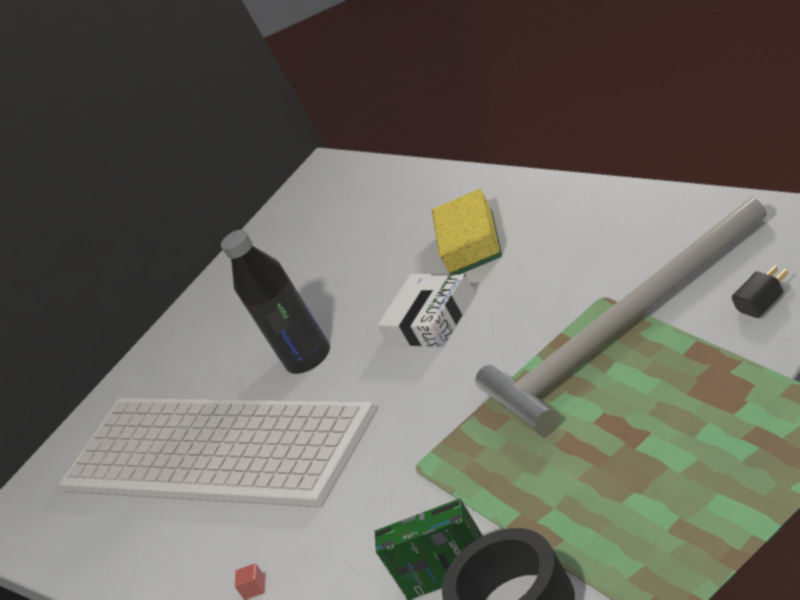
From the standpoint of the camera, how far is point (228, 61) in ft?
6.945

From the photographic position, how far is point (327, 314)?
1942 mm

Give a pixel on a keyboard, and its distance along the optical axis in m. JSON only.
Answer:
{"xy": [221, 449], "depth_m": 1.809}

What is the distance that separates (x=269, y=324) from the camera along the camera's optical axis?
72.37 inches

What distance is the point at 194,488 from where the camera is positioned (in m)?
1.784

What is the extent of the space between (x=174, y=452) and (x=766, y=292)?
64.5cm

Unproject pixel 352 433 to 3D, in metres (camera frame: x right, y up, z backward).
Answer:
(-0.047, -0.133, -1.740)

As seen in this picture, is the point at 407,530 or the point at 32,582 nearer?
the point at 407,530

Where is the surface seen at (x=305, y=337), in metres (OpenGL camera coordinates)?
(-0.101, -0.040, -1.856)

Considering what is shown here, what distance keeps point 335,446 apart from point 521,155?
1559 mm

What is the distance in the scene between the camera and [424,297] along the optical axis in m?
1.832

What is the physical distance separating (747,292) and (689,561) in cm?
30.4

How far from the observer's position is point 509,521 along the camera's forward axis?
1.564 meters

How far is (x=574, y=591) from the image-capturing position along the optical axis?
4.822 feet

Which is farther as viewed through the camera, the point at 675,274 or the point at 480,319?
the point at 480,319

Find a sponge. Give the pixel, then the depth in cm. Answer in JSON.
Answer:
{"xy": [466, 233], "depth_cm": 187.9}

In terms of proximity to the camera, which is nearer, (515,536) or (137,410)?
(515,536)

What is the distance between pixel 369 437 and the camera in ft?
5.726

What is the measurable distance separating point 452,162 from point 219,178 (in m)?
0.290
